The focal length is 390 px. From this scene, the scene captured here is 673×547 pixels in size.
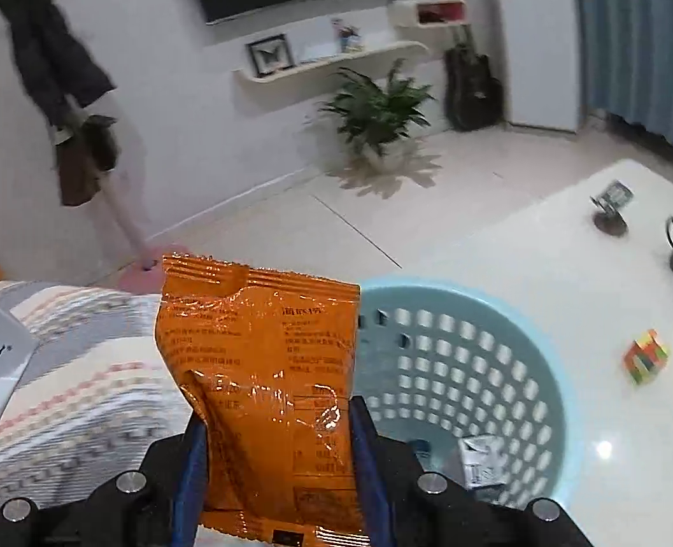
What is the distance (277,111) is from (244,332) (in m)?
1.849

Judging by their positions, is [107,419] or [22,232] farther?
[22,232]

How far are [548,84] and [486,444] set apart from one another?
2315mm

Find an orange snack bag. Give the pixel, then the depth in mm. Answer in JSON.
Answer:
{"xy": [265, 391], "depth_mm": 104}

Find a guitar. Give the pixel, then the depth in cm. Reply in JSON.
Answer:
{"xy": [472, 79], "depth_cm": 205.7}

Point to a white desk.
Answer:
(634,442)

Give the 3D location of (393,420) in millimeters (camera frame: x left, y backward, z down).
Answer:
(-73, -454, 177)

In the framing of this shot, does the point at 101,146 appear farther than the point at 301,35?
No

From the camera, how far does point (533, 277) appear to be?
682 millimetres

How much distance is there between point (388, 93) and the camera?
67.21 inches

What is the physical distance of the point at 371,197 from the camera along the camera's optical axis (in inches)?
70.01

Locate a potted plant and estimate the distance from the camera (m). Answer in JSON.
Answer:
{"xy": [381, 104], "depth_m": 1.636}

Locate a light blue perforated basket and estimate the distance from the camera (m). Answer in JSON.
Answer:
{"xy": [532, 360], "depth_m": 0.276}

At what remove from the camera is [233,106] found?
1.647 metres

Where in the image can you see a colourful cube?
(646, 355)

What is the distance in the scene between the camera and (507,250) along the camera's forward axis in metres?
0.750

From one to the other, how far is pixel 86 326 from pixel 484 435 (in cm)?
39.0

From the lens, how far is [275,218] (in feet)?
5.893

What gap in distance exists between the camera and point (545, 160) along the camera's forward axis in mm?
1835

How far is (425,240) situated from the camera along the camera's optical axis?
4.876 ft

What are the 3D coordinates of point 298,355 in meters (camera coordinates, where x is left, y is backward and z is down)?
(0.010, -0.109, 0.023)

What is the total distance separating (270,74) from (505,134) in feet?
4.618

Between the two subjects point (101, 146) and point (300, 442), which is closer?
point (300, 442)
